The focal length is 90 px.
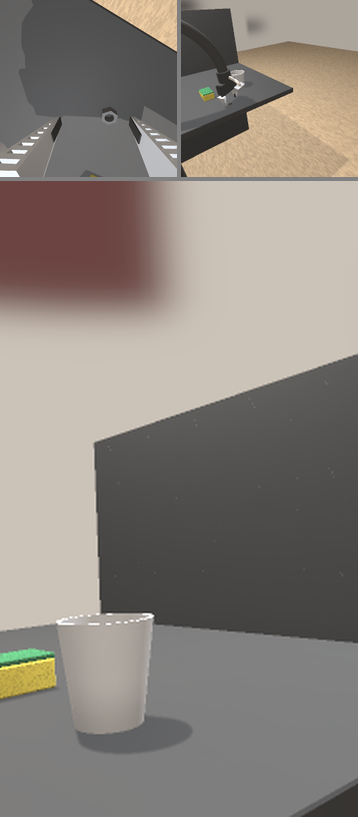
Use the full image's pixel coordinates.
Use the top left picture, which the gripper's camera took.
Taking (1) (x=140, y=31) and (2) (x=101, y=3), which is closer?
(1) (x=140, y=31)

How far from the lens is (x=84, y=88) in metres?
0.094

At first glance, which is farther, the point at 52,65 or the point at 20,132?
the point at 20,132

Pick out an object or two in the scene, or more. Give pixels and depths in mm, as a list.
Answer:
- nut [110, 118]: 100 mm

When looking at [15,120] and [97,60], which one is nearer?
[97,60]

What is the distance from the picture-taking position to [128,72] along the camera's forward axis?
0.084 metres

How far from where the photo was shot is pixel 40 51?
3.34 inches

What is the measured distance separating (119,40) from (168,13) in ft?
3.363

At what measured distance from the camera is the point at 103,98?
9.6 cm

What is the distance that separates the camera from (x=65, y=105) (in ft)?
0.341

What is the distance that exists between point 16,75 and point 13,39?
3.6 centimetres

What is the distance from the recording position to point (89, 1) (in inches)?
2.67

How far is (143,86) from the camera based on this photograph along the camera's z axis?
0.087 m

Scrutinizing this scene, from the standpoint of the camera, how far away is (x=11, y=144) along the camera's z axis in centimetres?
14.1

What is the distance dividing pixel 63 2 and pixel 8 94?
113 millimetres

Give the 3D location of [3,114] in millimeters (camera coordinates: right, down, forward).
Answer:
(-115, 35, 119)

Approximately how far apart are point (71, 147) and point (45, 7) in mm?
163

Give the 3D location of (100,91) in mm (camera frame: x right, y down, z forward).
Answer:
(13, 4, 94)
